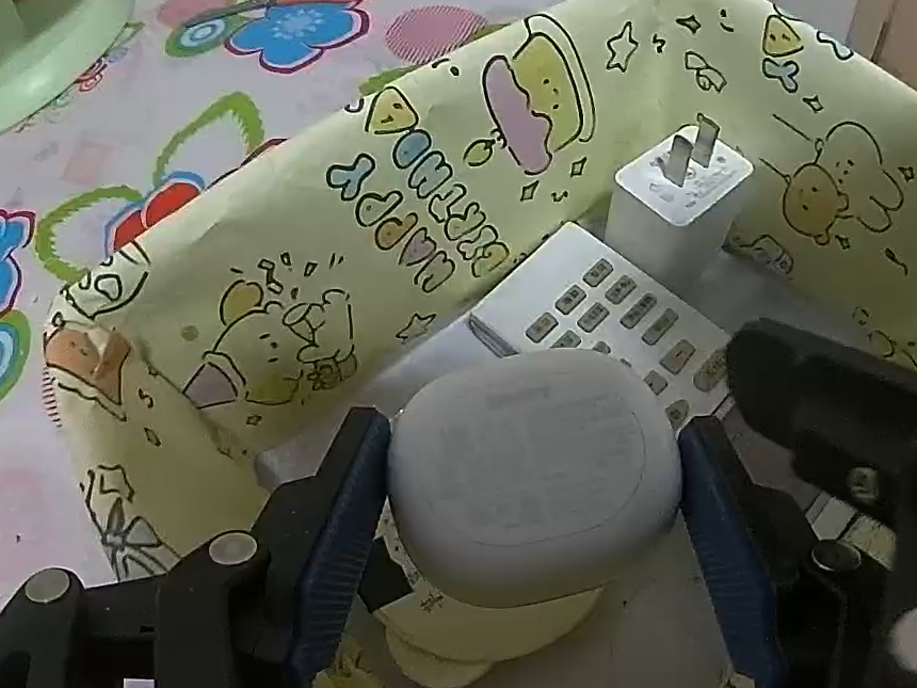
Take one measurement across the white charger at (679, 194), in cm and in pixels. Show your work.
True size ≈ 4.4 cm
Edges: (632, 262), (718, 139)
Apparent size = √((718 - 632)² + (262 - 139)²) = 150 px
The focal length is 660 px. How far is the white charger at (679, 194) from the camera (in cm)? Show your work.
Depth = focal length · true size / apparent size = 660 · 4.4 / 150 = 19.4 cm
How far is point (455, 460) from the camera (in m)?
0.105
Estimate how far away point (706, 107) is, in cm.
19.5
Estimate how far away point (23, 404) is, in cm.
19.9
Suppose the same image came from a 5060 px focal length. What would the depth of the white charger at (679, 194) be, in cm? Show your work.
Depth = focal length · true size / apparent size = 5060 · 4.4 / 150 = 148.4 cm
